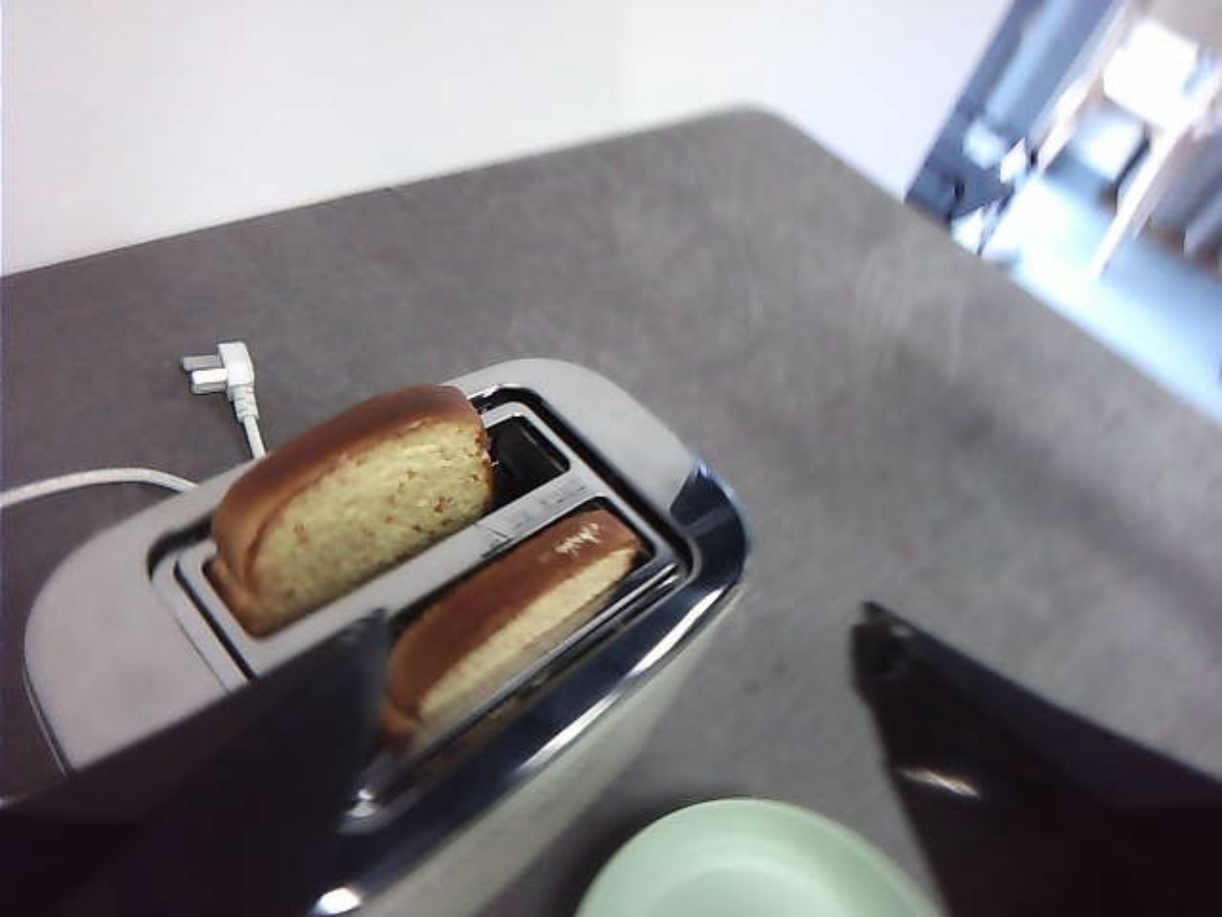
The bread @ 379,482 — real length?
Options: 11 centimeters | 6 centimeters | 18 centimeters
11 centimeters
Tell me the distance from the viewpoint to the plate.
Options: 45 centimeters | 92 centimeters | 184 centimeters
45 centimeters
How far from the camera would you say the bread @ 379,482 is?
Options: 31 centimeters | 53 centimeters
31 centimeters
